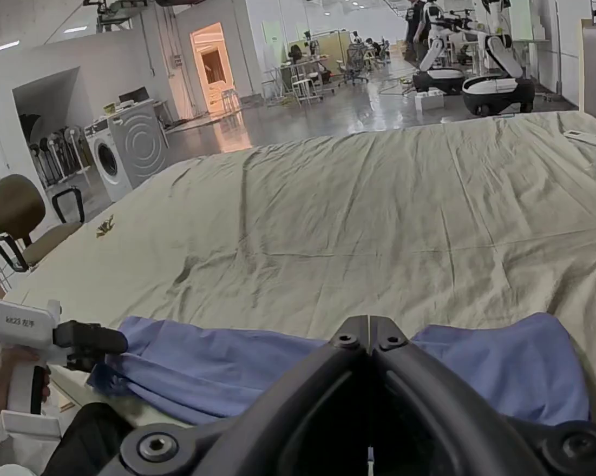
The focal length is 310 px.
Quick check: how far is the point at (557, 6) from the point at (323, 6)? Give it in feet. 19.2 ft.
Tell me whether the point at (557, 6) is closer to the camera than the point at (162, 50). Yep.
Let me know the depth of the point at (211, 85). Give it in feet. 23.3 ft.
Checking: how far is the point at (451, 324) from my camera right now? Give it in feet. 1.1 ft.
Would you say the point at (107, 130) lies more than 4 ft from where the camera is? Yep.
